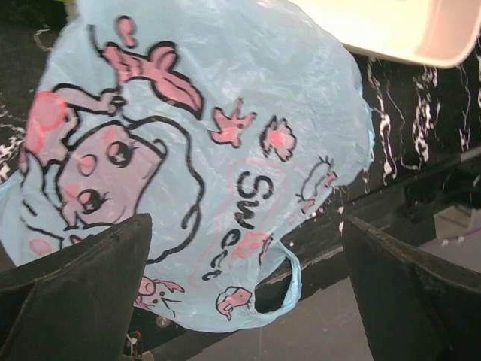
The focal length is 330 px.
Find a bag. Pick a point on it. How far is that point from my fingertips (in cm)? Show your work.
Where the fingertips would meet: at (245, 222), depth: about 14.9 cm
Bag: at (199, 125), depth: about 27.6 cm
Forward = object depth - fingertip depth = 27.6 - 14.9 = 12.7 cm
Right of the fingertips: about -4.1 cm
Down from the fingertips: about -6.7 cm
Distance = sqrt(forward^2 + right^2 + down^2) = sqrt(12.7^2 + (-4.1)^2 + (-6.7)^2) = 14.9 cm
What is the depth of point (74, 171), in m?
0.27
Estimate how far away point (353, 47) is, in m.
0.41
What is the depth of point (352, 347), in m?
0.56
